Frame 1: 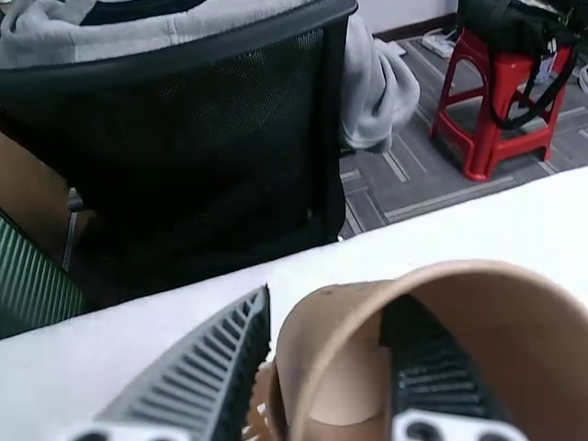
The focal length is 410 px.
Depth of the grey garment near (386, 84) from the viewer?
Its depth is about 57.3 centimeters.
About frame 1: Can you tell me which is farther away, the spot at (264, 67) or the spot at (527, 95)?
That would be the spot at (527, 95).
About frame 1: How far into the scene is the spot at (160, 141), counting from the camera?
Approximately 51.7 centimeters.
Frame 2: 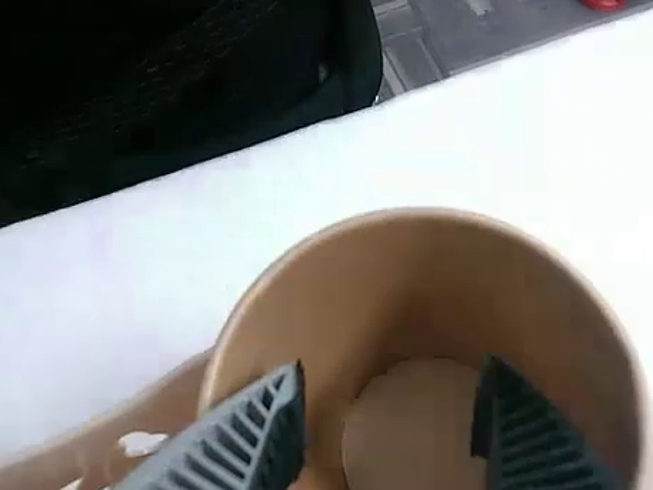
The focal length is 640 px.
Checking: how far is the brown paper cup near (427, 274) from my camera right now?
Depth: 16.5 centimeters.
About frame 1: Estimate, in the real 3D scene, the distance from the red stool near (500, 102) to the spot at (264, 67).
They're about 104.0 centimeters apart.
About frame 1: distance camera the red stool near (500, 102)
The red stool near (500, 102) sits about 126.1 centimeters away.
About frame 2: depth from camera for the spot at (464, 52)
Somewhere near 124.6 centimeters.
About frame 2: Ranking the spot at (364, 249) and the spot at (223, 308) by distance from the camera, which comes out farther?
The more distant is the spot at (223, 308).
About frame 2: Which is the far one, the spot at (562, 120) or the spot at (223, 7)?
The spot at (223, 7).
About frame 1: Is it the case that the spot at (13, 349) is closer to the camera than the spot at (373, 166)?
yes
